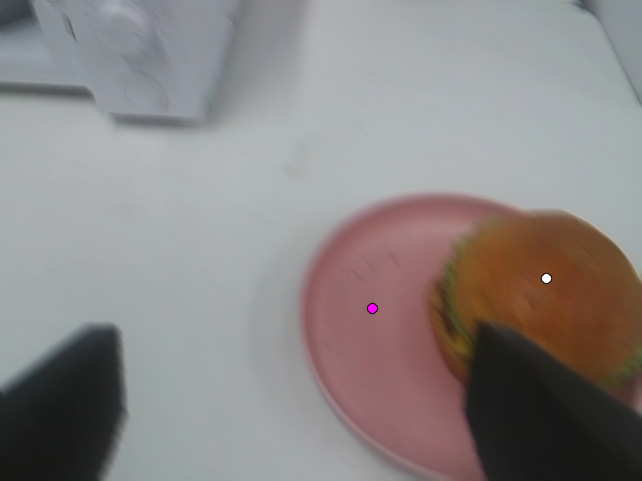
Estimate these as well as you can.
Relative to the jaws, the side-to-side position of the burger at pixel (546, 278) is 12.7 cm to the right.
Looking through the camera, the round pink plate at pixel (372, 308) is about 41.1 cm away.
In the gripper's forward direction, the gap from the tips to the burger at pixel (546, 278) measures 16.2 cm.
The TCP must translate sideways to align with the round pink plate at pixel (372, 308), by 5.9 cm to the right.
